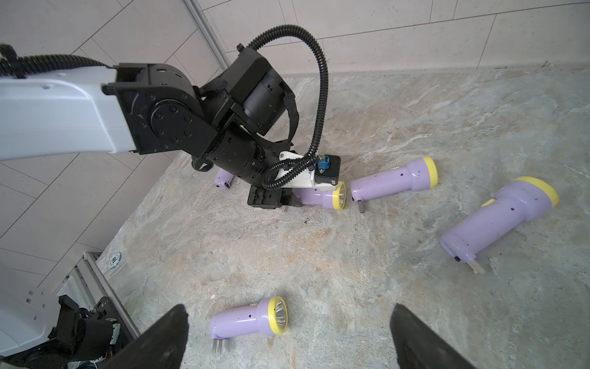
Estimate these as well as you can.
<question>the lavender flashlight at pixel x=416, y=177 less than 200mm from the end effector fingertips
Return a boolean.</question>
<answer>false</answer>
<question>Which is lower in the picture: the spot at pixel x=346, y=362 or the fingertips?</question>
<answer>the spot at pixel x=346, y=362</answer>
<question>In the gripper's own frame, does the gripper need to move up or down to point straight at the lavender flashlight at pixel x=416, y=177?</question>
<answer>down</answer>
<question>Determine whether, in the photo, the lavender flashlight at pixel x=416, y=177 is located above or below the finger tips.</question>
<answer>above</answer>
